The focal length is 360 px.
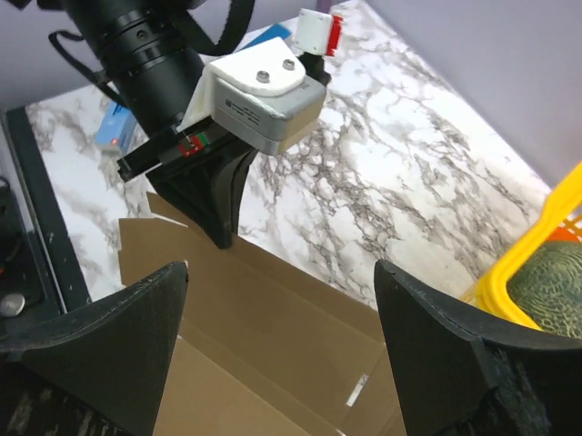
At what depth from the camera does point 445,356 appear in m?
0.08

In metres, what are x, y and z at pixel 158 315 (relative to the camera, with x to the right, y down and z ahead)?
(-0.044, 0.031, 0.116)

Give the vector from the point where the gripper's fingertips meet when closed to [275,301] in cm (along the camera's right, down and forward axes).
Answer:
(-1.0, 5.0, 15.7)

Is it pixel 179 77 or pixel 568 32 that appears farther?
pixel 568 32

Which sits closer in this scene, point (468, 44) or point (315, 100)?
point (315, 100)

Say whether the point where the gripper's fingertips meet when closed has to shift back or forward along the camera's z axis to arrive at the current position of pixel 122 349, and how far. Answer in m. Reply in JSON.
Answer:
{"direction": "back", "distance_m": 0.057}

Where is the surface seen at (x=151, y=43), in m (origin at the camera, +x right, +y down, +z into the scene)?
(-0.081, -0.101, 0.201)

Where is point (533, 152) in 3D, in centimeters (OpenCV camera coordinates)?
(41.1, -11.6, 60.6)

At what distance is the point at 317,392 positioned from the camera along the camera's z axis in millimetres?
328

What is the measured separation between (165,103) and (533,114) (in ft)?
1.98

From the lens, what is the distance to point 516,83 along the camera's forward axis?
0.58m

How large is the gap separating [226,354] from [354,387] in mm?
152

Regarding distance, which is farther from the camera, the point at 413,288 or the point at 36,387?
the point at 413,288

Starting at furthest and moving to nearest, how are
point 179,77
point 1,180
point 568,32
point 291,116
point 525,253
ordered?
point 1,180 > point 568,32 > point 525,253 > point 179,77 > point 291,116

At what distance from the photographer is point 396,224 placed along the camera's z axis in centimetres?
54.4

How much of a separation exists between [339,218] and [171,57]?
0.38m

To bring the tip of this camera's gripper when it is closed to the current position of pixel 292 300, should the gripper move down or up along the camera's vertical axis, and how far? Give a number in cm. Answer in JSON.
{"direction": "down", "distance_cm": 4.7}

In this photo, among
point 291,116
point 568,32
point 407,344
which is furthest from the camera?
point 568,32

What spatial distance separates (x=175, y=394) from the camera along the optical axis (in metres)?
0.41

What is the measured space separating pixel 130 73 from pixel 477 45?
0.61 m

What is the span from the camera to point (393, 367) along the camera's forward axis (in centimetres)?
12.1

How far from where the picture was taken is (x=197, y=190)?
258 millimetres

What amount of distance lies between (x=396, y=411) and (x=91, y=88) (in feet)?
2.23

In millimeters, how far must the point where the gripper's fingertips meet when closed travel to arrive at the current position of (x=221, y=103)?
81

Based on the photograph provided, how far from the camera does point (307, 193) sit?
0.56 meters

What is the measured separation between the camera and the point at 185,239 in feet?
1.07

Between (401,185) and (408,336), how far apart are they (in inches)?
19.73
